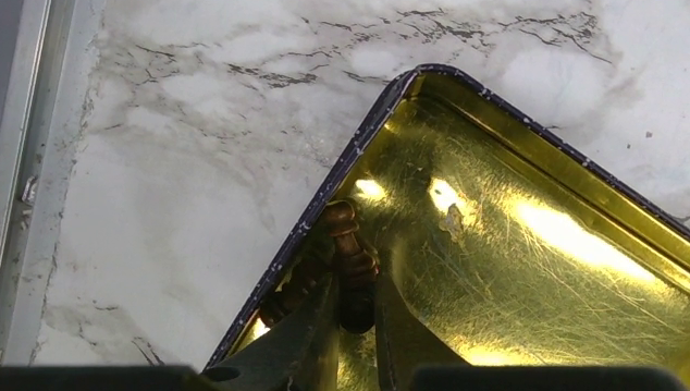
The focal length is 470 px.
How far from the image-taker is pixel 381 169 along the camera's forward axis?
16.3 centimetres

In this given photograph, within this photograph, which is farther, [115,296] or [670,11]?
[115,296]

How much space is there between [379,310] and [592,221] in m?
0.094

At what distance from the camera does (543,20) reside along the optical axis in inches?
6.22

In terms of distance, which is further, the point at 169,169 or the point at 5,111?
the point at 5,111

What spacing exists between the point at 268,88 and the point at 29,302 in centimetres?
14.0

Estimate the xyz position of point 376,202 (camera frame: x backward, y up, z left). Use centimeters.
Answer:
(-16.4, -0.2, -1.1)

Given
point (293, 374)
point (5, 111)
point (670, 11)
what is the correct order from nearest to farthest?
point (293, 374) → point (670, 11) → point (5, 111)

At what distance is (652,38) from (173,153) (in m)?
0.171

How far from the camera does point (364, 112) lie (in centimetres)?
16.6

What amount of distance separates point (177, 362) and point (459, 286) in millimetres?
110

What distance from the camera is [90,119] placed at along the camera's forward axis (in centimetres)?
17.7

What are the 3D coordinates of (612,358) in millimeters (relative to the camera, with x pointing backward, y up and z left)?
(-161, -59, -97)

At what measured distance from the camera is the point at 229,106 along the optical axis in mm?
171

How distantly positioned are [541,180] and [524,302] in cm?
4.4

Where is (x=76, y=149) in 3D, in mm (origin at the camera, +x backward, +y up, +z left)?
(-178, 16, 96)

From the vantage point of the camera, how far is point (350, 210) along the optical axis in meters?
0.153

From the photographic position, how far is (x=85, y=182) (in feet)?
0.587

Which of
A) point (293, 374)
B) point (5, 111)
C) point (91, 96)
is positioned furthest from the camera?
point (5, 111)

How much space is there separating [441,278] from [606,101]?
0.084 m

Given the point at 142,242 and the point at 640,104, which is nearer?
the point at 640,104

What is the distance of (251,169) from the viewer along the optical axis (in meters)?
0.172

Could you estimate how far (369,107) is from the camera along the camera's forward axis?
16.6 centimetres
